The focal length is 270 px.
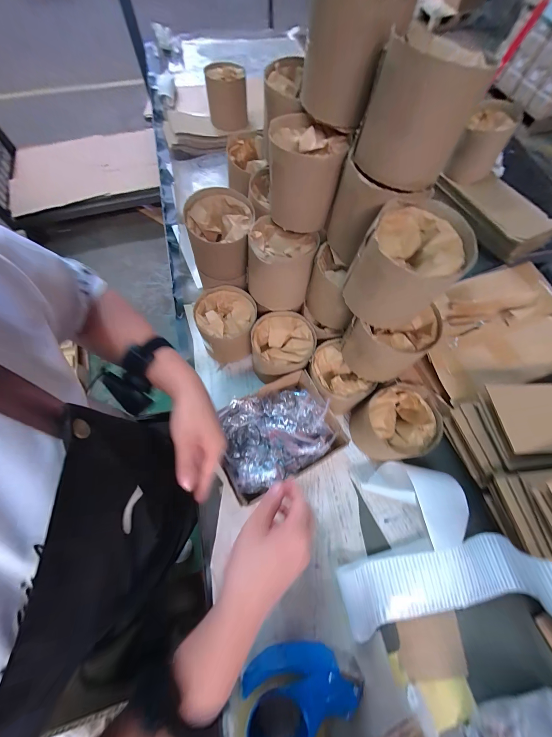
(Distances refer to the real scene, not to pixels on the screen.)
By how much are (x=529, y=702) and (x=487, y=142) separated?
3.279 feet

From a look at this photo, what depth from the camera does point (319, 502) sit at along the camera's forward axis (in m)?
0.475

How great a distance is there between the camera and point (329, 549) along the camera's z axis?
1.466ft

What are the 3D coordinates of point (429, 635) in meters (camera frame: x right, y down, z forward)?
(0.241, 0.418, 0.417)

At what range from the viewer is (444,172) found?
2.256 ft

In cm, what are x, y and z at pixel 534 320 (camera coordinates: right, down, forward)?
(57.7, -10.7, 59.3)

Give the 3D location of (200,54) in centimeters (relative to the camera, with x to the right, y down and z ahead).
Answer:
(-32.5, -135.0, 114.5)

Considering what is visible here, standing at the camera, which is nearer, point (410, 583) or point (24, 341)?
point (24, 341)

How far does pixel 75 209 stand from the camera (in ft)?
5.603

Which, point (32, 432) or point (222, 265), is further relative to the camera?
point (222, 265)

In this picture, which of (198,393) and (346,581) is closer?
(198,393)

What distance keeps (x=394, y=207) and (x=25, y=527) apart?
0.430 metres

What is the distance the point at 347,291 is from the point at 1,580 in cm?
41.0

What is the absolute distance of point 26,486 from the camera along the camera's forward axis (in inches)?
5.89

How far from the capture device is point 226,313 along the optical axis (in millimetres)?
536

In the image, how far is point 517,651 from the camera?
0.419 meters

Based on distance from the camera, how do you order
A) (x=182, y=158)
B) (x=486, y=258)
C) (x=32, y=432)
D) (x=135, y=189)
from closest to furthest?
(x=32, y=432) < (x=486, y=258) < (x=182, y=158) < (x=135, y=189)

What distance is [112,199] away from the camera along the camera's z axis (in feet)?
5.471

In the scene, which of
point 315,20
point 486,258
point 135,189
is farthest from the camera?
point 135,189

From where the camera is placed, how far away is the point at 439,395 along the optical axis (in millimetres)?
530

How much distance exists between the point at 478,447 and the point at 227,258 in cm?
55.7

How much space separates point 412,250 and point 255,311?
28.4cm

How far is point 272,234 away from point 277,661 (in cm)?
65.3
